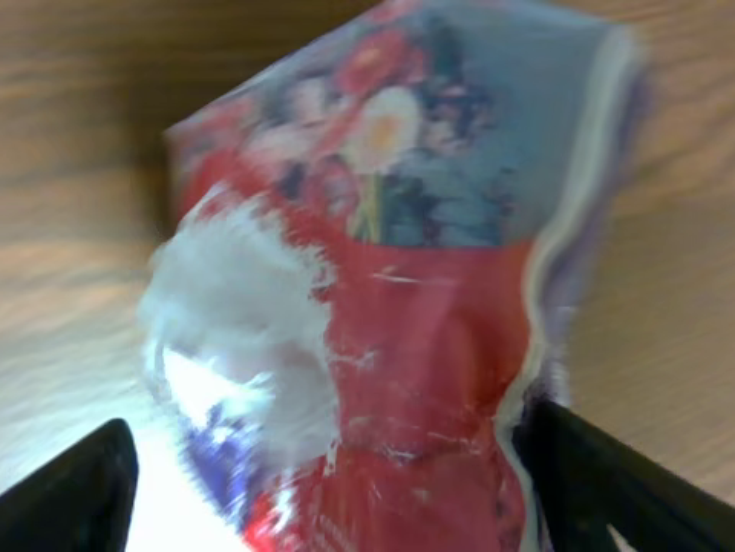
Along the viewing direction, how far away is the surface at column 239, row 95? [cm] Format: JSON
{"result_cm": 17}
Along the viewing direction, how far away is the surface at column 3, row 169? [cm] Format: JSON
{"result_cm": 15}
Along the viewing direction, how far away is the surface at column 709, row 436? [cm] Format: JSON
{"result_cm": 29}
